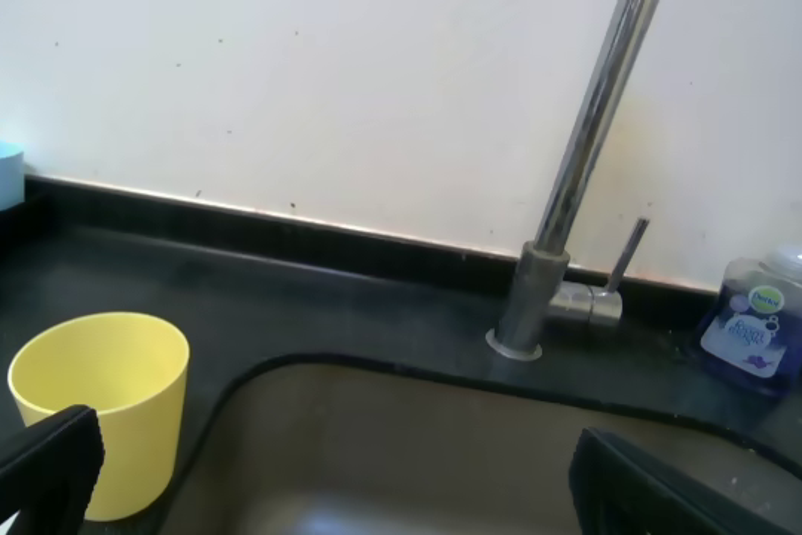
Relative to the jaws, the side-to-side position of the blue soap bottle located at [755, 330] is 33.0 centimeters to the right.
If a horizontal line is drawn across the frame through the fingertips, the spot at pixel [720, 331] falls above it.
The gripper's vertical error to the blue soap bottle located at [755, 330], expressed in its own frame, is 14.8 centimeters down.
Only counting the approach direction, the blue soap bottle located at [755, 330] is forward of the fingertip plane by 25.5 centimeters.
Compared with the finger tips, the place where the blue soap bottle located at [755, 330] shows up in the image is higher.
